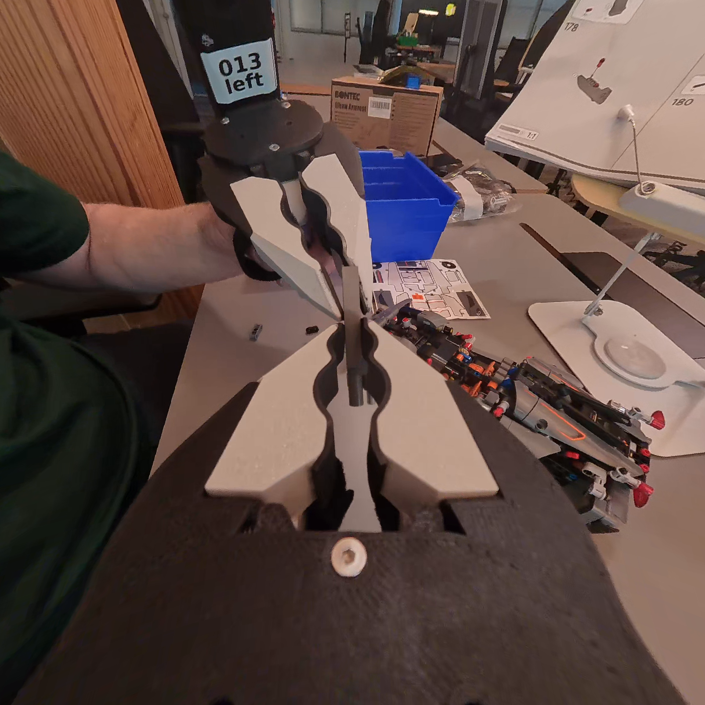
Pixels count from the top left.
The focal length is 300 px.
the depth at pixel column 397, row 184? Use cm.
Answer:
Approximately 57.4 centimeters.
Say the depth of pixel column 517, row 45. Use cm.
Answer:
Approximately 333.5 centimeters.
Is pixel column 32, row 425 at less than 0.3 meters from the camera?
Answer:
Yes.
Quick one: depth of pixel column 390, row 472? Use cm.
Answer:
Approximately 7.0 centimeters.
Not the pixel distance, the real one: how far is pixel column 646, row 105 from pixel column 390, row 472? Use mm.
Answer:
Approximately 415 millimeters.
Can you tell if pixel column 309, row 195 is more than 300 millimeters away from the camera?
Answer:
No.
